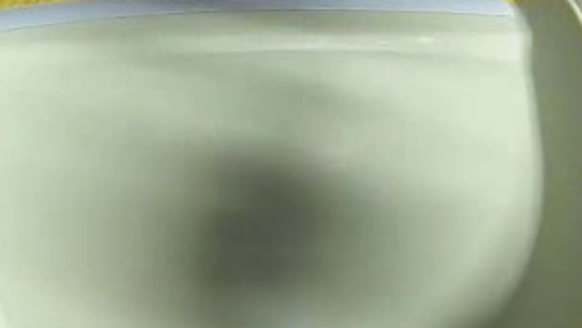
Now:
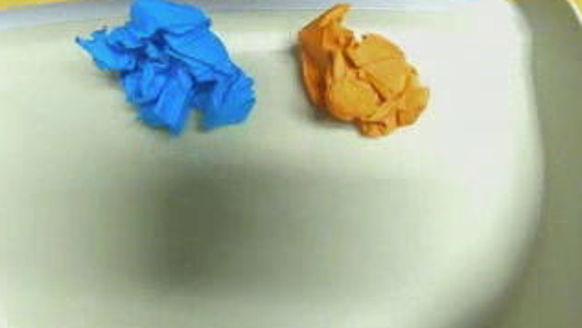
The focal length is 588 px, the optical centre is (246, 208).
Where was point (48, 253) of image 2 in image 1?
moved
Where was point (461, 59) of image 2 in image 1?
moved
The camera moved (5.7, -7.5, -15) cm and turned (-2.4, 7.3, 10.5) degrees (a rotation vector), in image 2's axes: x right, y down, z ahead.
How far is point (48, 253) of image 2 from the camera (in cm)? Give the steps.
Same point in image 1: it moved, so can't triangulate
Depth by eye ~ 15.8 cm
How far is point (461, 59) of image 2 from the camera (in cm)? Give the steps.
Same point in image 1: it moved, so can't triangulate
Depth by eye ~ 16.9 cm
